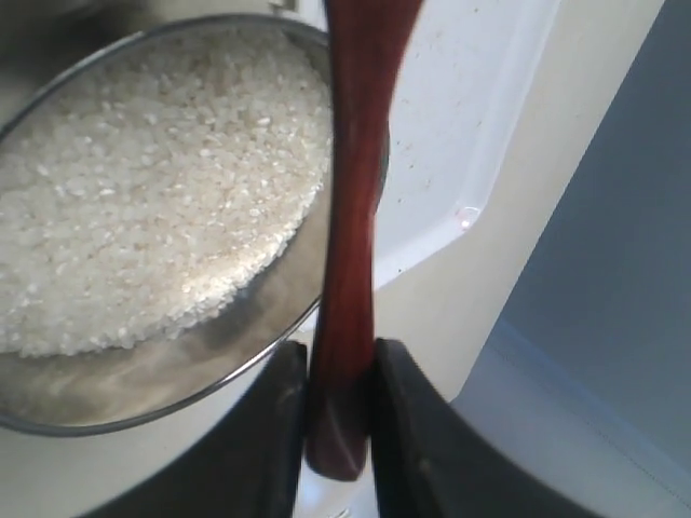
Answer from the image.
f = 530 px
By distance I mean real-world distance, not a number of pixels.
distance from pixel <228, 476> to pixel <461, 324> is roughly 573mm
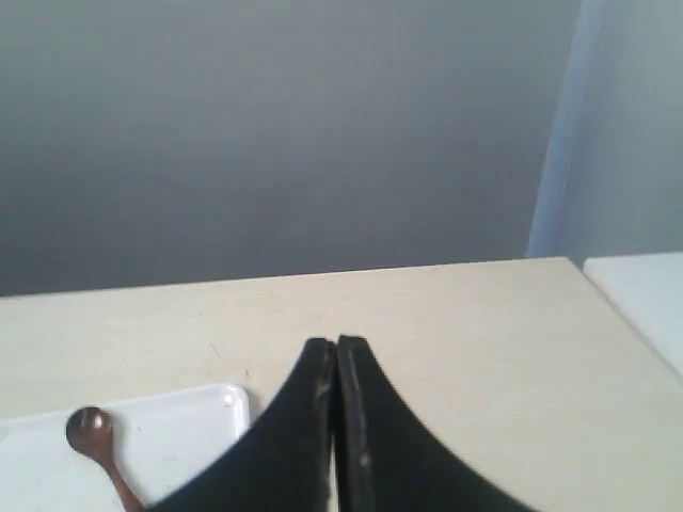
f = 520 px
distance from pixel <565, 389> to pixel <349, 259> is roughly 550mm
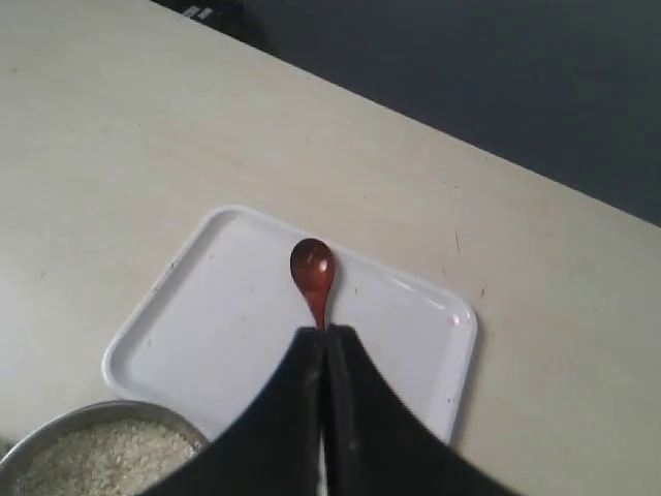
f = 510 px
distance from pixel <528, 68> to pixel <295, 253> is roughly 450mm
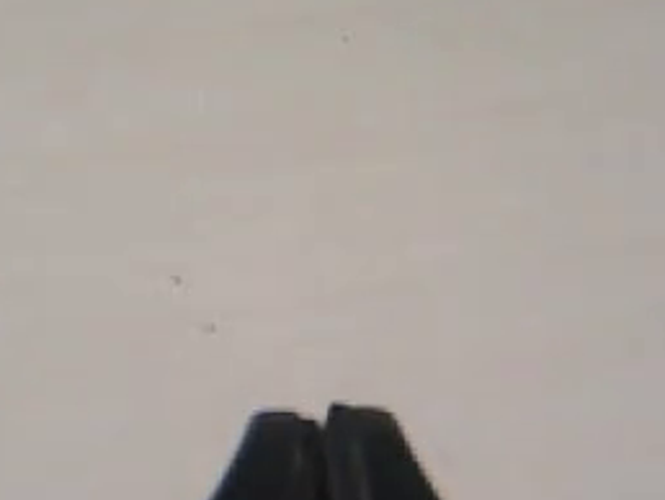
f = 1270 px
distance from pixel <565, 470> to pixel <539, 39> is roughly 193mm
